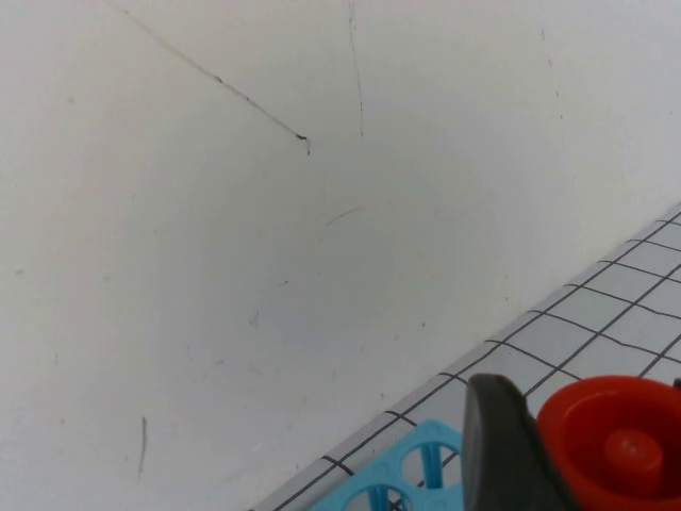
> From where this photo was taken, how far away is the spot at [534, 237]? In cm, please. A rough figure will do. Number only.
45
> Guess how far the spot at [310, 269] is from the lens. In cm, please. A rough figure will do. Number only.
32
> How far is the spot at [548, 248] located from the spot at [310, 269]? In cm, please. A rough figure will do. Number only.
22
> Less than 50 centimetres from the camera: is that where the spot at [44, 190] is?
yes
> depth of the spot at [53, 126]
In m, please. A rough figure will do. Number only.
0.23
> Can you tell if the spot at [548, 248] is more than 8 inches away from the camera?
yes
